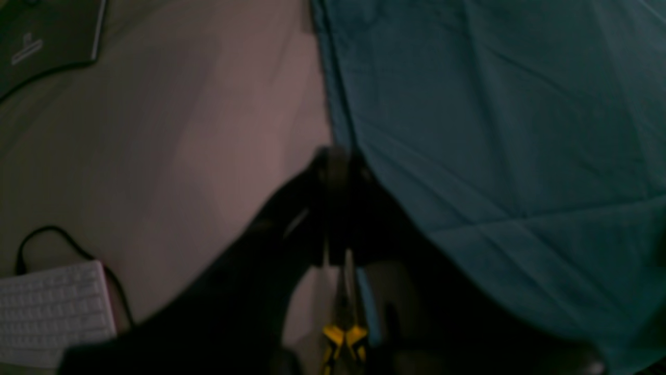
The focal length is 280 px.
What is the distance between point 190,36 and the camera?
36.5cm

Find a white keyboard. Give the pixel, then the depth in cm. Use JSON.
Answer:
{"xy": [52, 308], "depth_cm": 32.8}

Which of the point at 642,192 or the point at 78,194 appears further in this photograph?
the point at 78,194

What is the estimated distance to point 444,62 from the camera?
315mm

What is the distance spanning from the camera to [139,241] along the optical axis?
13.43 inches

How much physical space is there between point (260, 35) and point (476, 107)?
270 mm

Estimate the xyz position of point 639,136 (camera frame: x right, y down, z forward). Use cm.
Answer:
(30.4, -5.4, 28.0)

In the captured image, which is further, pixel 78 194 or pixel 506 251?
pixel 78 194

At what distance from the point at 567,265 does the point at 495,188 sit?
101mm

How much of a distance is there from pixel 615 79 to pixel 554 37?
0.245 ft

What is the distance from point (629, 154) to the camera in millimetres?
279

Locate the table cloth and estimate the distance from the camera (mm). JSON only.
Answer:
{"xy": [494, 130], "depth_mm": 300}

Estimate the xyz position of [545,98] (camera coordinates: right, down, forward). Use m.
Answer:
(0.218, -0.098, 0.296)

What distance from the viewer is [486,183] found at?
0.30 metres

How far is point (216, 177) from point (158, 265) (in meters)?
0.12

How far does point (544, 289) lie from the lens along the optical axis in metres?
0.28

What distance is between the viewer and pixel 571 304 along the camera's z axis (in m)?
0.27

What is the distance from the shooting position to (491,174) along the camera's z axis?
0.30 m

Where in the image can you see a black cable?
(51, 228)
